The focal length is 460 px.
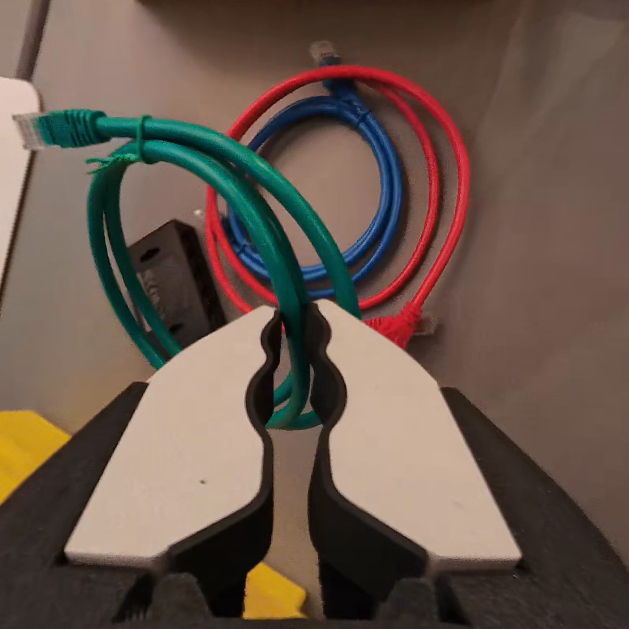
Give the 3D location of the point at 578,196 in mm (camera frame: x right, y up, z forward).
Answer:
(133, 58, 240)

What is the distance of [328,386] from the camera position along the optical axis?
0.325ft

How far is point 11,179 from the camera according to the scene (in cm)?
39.0

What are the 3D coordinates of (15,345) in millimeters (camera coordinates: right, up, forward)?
(-257, -30, 381)

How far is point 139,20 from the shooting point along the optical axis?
0.353m

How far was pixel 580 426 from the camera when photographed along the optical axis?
9.10 inches

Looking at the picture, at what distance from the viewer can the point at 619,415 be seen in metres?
0.225

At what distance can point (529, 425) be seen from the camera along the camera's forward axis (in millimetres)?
239

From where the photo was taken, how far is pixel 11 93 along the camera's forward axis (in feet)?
1.300

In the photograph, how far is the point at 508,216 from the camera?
0.825 ft

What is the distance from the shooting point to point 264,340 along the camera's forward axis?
10.9 cm
